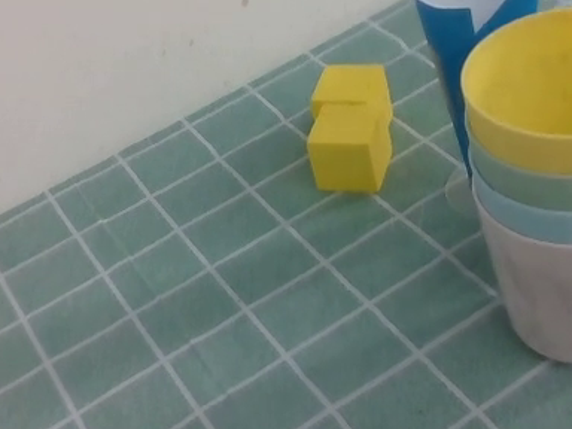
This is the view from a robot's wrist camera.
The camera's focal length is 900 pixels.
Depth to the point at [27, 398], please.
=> ~45.4 cm
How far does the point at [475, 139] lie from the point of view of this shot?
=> ~33.6 cm
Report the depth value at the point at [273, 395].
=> ~41.9 cm
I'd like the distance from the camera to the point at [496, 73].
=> ~35.7 cm
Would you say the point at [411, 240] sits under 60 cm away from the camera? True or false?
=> True
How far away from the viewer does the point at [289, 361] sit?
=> ~43.2 cm
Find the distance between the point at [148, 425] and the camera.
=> ~42.4 cm
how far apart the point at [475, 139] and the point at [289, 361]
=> ~15.4 cm
